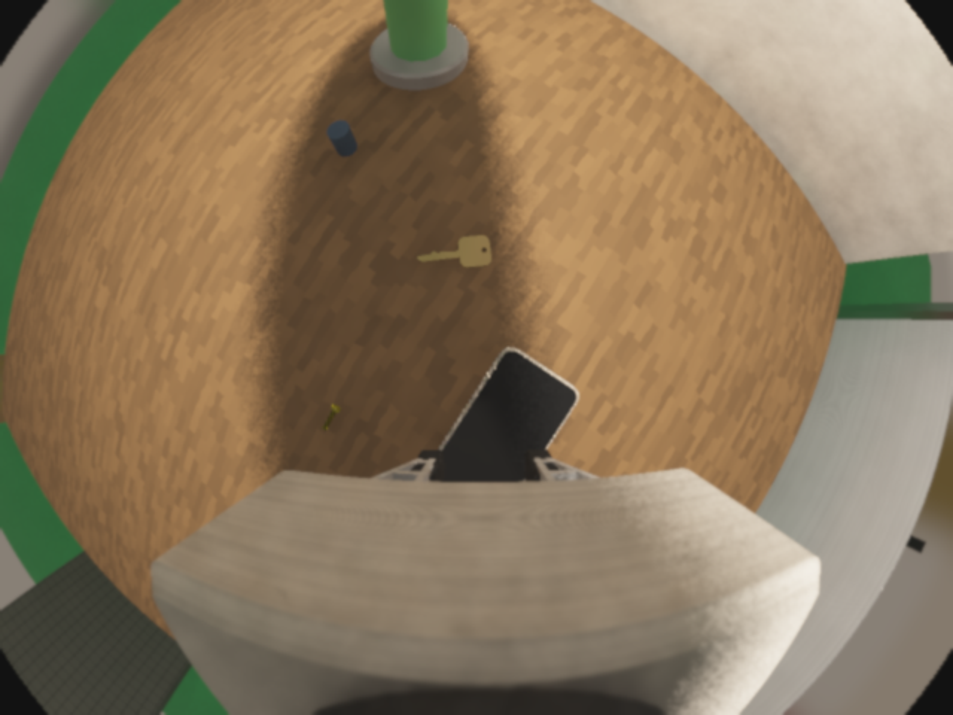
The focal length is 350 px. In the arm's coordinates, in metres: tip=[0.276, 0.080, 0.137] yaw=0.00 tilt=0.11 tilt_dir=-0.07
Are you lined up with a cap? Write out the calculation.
Cap: at (341, 137)
Where the gripper would land: (469, 416)
Error right in the image ≈ -0.096 m
Error up in the image ≈ 0.212 m
Image right, in the arm's axes = (cos(yaw), sin(yaw)) = (cos(0.00), sin(0.00)) = (1.000, 0.000)
Image up, in the arm's axes = (-sin(yaw), cos(yaw)) = (0.000, 1.000)
Move = error right × image right + error up × image up = -0.096 × (1.000, 0.000) + 0.212 × (0.000, 1.000) = (-0.096, 0.212) m
Target = tip + move = (0.276, 0.080) + (-0.096, 0.212) = (0.180, 0.292) m
Length of the move = √((-0.096)² + 0.212²) = 0.233 m
Lined up (within 0.02 m)? 0.233 ≥ 0.02, so no
